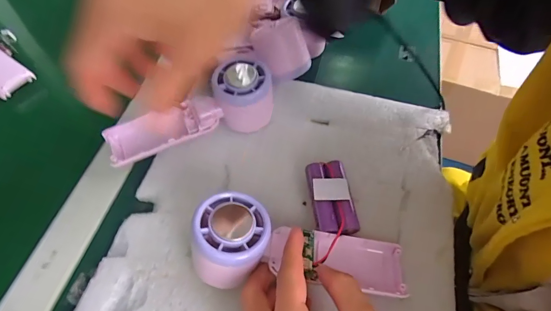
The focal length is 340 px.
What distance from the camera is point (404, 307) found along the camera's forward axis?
26.2cm

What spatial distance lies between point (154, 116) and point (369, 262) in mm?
234

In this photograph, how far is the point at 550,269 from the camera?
23.2 cm

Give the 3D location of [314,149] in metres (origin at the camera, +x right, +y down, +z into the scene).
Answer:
(0.039, -0.006, 0.338)

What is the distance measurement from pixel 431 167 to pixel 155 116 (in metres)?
0.270

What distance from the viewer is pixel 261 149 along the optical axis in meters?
0.337

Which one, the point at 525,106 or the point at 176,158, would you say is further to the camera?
the point at 176,158

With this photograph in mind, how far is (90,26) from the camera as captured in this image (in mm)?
171

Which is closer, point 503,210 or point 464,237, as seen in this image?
point 503,210

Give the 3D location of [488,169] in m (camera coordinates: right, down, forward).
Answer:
(0.206, 0.014, 0.328)

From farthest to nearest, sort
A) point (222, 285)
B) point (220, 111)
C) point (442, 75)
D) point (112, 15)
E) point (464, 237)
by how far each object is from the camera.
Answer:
point (442, 75) > point (464, 237) > point (220, 111) > point (222, 285) > point (112, 15)

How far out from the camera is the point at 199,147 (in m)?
0.336

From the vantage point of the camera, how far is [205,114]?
0.324 metres

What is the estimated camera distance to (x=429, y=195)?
31.1 centimetres

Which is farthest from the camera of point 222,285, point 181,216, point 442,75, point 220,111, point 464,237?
point 442,75

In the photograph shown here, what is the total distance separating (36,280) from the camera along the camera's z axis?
0.280 m

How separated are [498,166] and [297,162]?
0.598 ft

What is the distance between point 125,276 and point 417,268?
0.237m

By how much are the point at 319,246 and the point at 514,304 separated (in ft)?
0.498

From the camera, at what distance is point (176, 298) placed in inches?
10.37

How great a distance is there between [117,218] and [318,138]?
0.671 ft

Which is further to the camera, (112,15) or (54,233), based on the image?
(54,233)

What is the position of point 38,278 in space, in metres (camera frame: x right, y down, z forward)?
(-0.196, 0.101, 0.281)
